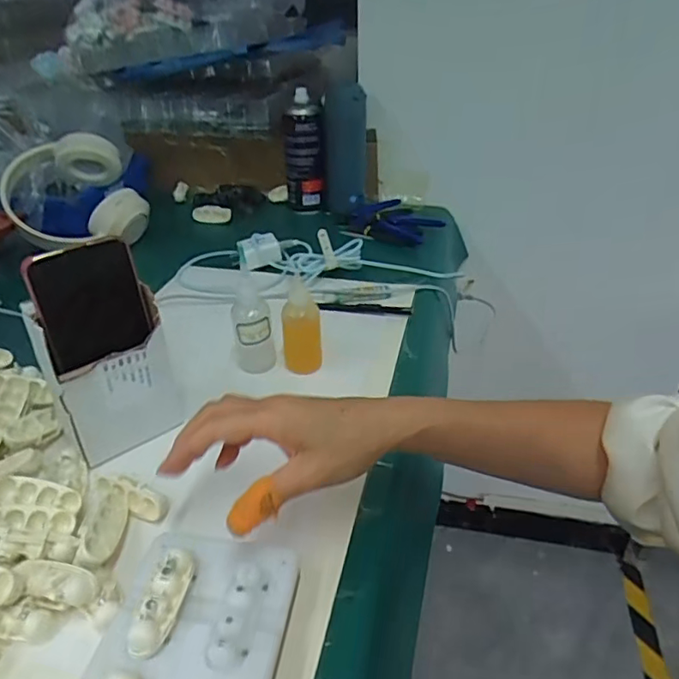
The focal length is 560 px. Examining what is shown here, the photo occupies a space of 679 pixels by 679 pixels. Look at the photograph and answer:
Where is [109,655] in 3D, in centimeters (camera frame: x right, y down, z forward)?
(-13.0, 17.8, 31.3)

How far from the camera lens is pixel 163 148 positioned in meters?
1.00

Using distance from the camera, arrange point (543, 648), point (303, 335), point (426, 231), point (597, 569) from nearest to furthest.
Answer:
point (303, 335), point (426, 231), point (543, 648), point (597, 569)

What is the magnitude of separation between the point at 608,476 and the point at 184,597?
28.9 centimetres

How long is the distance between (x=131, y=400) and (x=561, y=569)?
117.3 cm

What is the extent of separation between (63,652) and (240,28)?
3.117ft

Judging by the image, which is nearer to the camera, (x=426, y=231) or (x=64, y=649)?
(x=64, y=649)

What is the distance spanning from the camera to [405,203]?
0.94 metres

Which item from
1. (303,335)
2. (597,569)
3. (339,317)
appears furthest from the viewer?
(597,569)

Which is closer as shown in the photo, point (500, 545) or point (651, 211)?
point (651, 211)

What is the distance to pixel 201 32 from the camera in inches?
34.55

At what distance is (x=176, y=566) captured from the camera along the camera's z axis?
341mm

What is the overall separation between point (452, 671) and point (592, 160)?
965 millimetres

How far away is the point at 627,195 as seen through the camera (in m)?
0.97

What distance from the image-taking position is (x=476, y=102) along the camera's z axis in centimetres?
65.2

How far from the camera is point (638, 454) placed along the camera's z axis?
0.36 meters

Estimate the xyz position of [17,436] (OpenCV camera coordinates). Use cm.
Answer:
(-25.9, 7.8, 44.7)

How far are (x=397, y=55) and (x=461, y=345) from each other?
0.60m

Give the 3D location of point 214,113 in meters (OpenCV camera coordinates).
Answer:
(-0.197, -0.357, 0.878)

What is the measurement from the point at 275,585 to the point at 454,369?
0.81 m

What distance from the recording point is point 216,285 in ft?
2.30

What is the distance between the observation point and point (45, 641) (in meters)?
0.34

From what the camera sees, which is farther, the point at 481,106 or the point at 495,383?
the point at 495,383
